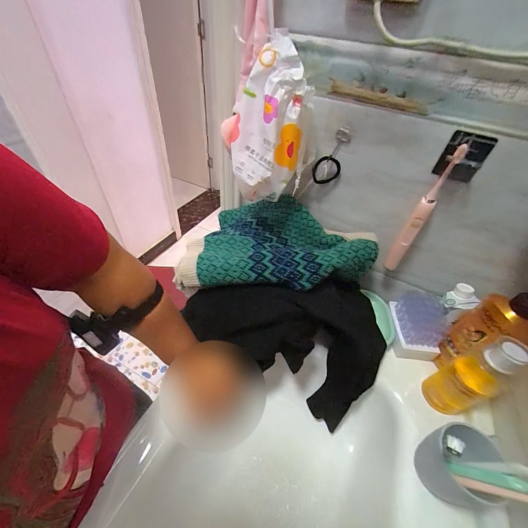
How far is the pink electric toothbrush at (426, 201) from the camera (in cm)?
43.3
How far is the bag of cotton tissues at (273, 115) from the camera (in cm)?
43.1
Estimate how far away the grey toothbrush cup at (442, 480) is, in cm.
33.2
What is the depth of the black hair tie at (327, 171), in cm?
47.7
